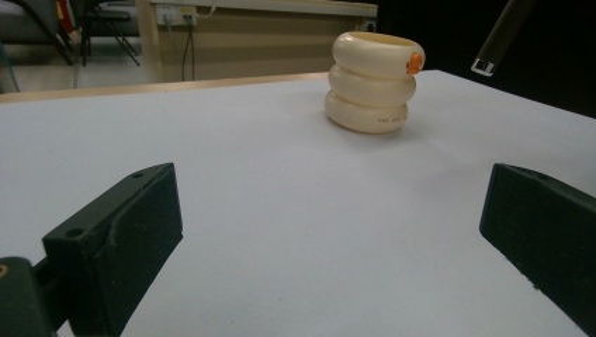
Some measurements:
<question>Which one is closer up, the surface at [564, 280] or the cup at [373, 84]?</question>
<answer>the surface at [564, 280]</answer>
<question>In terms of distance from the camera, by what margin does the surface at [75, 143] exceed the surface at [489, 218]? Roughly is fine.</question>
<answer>about 180 mm</answer>
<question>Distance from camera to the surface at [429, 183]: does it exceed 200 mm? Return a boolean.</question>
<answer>true</answer>
